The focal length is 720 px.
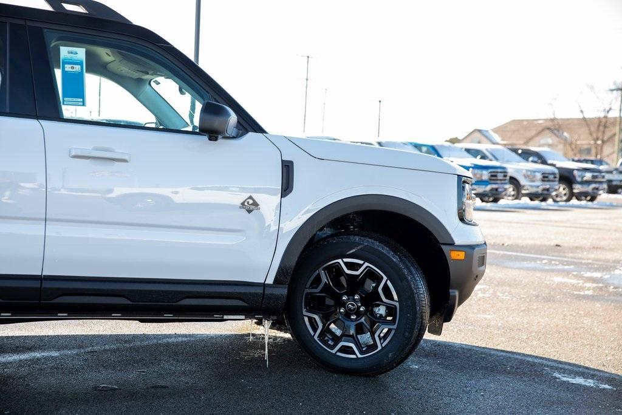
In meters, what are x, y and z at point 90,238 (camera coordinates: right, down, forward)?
(-1.09, 0.15, 3.57)

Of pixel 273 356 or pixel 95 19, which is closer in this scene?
pixel 95 19

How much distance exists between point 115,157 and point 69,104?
40 centimetres

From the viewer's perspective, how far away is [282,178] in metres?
3.87

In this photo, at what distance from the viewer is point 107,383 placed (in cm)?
379

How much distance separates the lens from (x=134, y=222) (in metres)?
3.62

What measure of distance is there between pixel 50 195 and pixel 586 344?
12.3ft

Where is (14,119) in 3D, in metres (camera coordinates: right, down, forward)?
(-1.46, -0.43, 3.55)

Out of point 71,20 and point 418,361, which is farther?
point 418,361

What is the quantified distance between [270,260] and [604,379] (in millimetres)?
2114

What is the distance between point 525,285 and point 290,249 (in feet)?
14.4

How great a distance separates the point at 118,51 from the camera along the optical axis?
12.6 feet

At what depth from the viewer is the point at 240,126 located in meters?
3.92

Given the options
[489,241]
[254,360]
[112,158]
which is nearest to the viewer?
[112,158]

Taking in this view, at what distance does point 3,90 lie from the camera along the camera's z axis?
11.8 feet

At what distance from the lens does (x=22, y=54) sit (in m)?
3.65

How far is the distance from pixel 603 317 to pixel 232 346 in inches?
128

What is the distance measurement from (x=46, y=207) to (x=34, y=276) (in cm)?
34

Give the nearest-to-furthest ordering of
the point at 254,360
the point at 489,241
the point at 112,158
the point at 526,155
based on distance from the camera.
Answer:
the point at 112,158, the point at 254,360, the point at 489,241, the point at 526,155

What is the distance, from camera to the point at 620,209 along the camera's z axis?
23.9 metres

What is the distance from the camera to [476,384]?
404 cm

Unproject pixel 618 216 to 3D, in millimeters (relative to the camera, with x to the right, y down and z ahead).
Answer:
(8528, 253, 19969)
